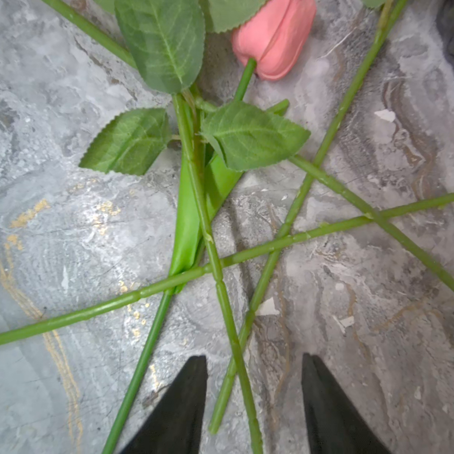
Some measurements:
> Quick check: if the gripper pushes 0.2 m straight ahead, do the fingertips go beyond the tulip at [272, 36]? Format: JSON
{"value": true}
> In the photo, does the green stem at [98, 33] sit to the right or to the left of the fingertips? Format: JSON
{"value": "left"}
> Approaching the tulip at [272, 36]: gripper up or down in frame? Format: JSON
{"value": "up"}
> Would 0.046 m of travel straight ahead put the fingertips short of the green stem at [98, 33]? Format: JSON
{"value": true}
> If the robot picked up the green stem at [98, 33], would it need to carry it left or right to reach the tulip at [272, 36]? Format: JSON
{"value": "right"}
